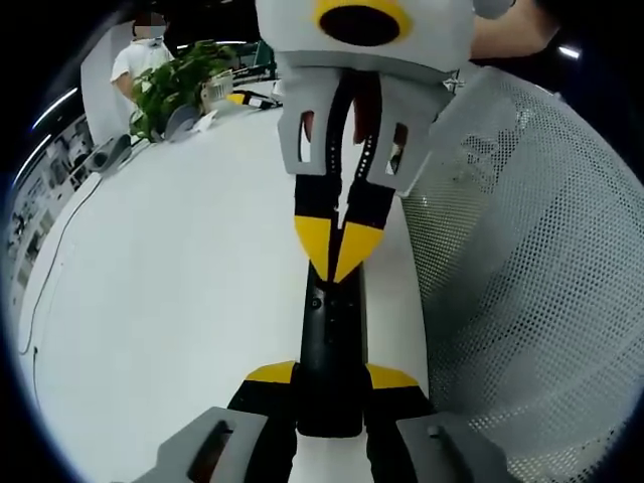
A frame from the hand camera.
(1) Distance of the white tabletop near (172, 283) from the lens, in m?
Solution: About 0.149 m.
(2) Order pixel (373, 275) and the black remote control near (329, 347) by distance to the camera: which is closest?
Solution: The black remote control near (329, 347).
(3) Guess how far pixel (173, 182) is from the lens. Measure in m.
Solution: About 0.242 m.
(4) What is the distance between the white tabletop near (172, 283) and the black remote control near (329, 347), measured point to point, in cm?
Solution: About 14.7 cm.
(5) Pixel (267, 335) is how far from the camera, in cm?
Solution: About 13.3 cm.
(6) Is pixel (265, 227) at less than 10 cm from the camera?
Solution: No.
